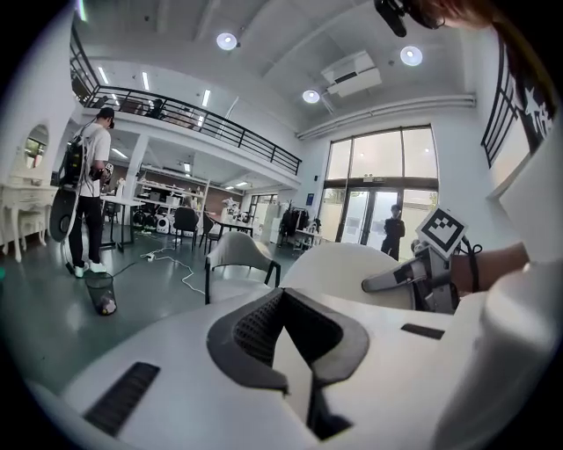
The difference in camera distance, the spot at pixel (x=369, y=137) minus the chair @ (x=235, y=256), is 8 feet.
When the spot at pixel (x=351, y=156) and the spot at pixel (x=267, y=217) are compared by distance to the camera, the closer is the spot at pixel (x=351, y=156).
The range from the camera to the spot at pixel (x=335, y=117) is 12 feet.
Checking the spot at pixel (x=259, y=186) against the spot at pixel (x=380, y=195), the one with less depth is the spot at pixel (x=380, y=195).
